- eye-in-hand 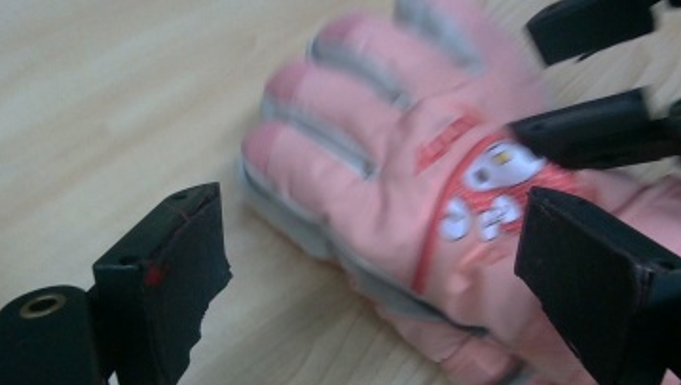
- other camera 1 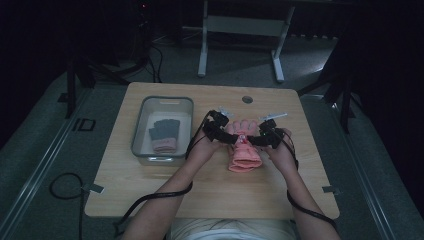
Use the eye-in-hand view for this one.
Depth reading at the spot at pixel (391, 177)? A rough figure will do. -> 13 centimetres
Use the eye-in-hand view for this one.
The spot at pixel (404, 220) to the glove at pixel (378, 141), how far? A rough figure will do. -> 3 centimetres
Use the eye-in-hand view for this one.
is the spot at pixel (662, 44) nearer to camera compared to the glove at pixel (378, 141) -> no
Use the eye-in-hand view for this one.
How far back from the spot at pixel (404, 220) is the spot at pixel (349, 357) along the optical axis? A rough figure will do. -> 4 centimetres
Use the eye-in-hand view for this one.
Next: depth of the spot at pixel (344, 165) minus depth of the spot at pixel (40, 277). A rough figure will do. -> -4 centimetres
